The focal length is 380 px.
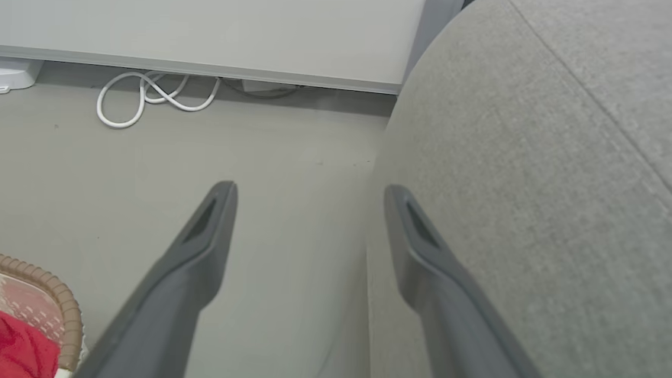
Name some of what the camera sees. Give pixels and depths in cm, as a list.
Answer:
- seat (591, 170): 12.0 cm

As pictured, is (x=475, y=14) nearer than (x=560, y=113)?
No

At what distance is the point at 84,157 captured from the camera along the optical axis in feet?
1.747

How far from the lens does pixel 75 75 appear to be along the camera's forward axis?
66.3 cm

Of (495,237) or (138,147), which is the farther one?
(138,147)

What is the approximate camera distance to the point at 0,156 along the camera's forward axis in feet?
1.676

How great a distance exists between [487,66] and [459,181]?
64 mm

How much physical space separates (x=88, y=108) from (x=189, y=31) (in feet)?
0.758

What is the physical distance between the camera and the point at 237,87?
0.700m

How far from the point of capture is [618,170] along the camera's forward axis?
114 mm

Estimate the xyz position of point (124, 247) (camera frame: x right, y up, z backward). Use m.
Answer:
(-0.260, -0.072, -0.445)

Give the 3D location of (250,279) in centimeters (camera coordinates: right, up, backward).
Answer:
(-10.2, -10.7, -44.2)

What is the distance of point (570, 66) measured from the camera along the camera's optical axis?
0.153 m

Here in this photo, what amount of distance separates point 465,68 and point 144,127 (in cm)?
54.8

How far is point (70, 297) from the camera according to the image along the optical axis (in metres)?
0.245

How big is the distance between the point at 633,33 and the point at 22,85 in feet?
2.741

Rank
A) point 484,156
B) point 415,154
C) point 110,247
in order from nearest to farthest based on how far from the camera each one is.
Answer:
point 484,156, point 415,154, point 110,247

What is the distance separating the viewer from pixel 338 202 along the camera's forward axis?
0.542 meters
